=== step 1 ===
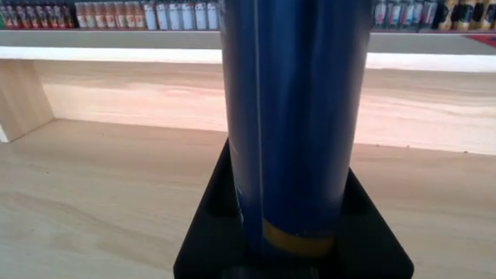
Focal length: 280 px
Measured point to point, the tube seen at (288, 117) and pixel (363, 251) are 4.1 cm apart.
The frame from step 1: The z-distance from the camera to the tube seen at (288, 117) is 5.1 cm.
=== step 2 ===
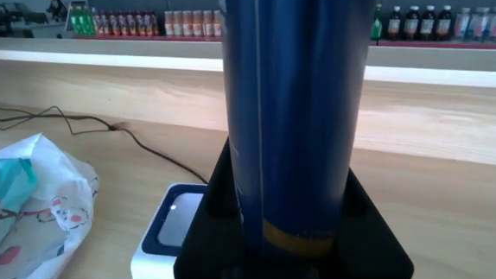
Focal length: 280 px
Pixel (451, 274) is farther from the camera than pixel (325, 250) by 22.2 cm.
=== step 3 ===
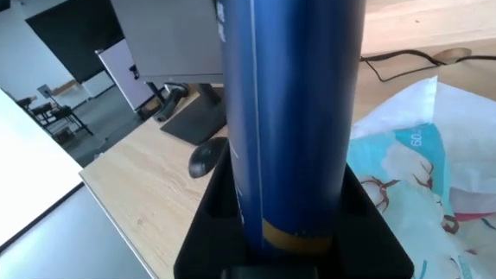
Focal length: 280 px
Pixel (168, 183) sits 47.3 cm from the camera.
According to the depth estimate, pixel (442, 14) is 39.4 cm from the camera.
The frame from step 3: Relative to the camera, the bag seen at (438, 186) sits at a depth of 19.8 cm.
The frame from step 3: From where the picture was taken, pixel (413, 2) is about 40.5 cm away.
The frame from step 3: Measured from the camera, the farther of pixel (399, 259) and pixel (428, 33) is pixel (428, 33).
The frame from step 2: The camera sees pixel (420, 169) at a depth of 45.1 cm.
